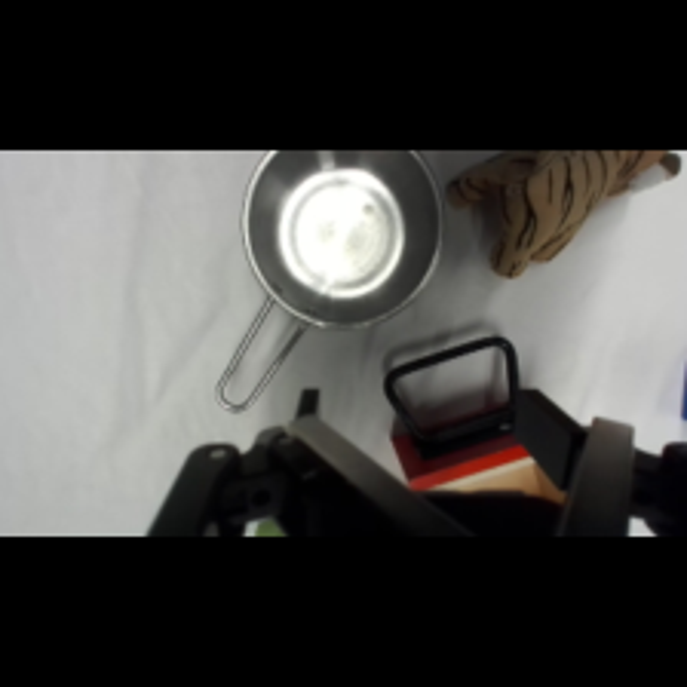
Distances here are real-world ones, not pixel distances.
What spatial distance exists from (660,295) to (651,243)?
0.150 ft

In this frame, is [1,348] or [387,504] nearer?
[387,504]

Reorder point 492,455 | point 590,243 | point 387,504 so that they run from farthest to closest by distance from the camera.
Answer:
point 590,243 → point 492,455 → point 387,504

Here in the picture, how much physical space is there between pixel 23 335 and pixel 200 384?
5.53 inches

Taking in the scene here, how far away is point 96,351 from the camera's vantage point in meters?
0.297

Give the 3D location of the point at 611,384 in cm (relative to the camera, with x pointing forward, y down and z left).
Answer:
(33.0, 3.3, -23.8)

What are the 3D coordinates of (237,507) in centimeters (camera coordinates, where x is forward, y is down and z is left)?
(10.0, 4.3, 2.9)

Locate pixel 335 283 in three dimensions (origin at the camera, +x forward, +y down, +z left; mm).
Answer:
(296, -52, 7)

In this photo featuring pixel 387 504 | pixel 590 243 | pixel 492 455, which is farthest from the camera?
pixel 590 243

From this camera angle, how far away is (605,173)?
0.241 meters

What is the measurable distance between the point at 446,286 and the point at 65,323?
0.305m

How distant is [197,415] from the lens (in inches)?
12.29

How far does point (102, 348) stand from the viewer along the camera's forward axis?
29.7 centimetres

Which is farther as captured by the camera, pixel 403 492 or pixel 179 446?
pixel 179 446

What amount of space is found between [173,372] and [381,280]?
186mm

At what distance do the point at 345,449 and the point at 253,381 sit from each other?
227mm

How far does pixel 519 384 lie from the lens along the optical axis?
32.5 centimetres

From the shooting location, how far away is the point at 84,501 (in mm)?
319

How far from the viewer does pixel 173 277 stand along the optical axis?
291 mm

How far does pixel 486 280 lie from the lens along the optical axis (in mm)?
306

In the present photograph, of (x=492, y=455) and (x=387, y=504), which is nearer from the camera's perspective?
(x=387, y=504)

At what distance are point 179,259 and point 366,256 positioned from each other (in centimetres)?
14.6

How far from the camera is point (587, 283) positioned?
31.2 cm
